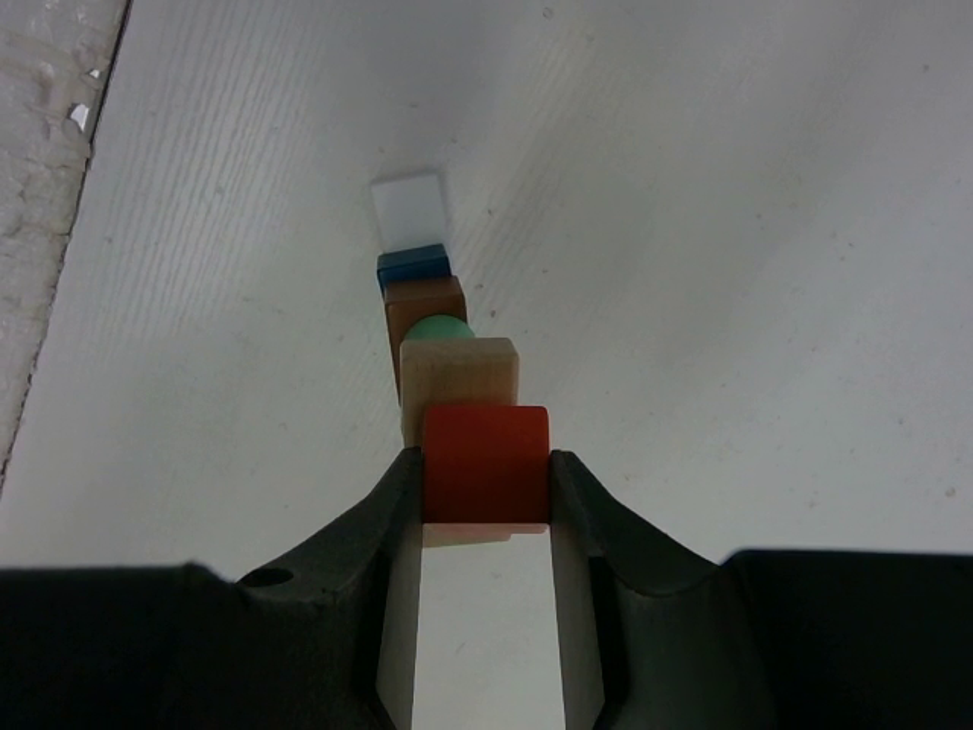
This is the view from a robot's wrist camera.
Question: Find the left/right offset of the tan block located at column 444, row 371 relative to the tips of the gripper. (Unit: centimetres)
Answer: 1.3 centimetres to the left

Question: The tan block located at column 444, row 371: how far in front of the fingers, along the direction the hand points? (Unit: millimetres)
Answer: about 19 millimetres

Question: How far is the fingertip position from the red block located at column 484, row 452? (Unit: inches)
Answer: about 0.3 inches

